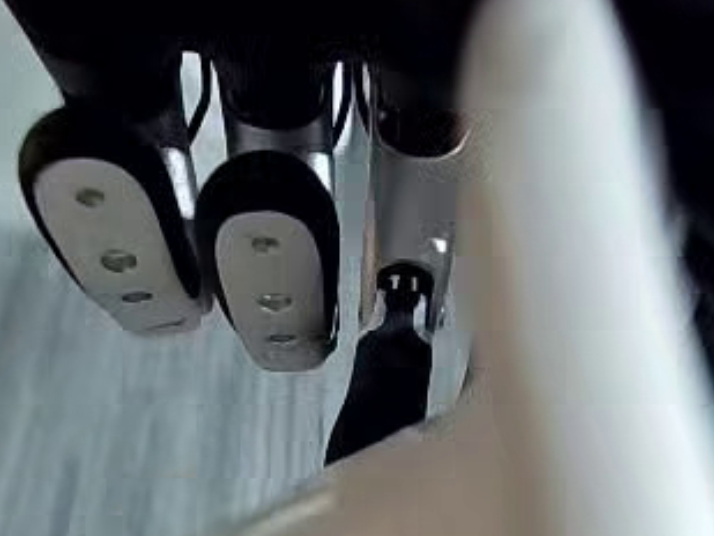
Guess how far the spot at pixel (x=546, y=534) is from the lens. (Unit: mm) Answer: 60 millimetres.
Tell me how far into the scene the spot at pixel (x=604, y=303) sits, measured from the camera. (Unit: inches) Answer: 2.6 inches.
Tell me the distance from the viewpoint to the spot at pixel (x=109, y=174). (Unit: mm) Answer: 96 millimetres.
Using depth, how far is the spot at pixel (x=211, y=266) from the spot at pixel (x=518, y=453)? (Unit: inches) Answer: 2.8 inches.
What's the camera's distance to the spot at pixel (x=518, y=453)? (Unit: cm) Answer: 6.7 centimetres.
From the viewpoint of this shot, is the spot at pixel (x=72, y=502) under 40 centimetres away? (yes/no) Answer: No.
